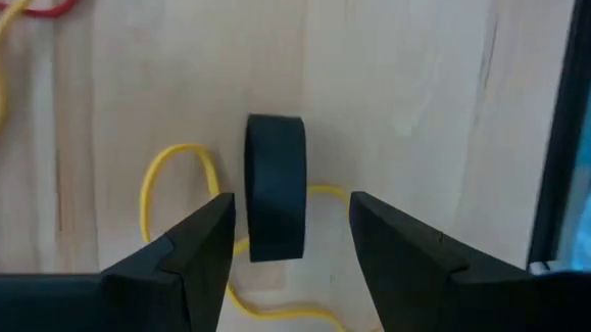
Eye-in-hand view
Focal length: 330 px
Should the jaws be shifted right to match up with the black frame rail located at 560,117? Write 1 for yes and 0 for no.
1

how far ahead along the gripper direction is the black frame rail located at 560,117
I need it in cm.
7.1 centimeters.

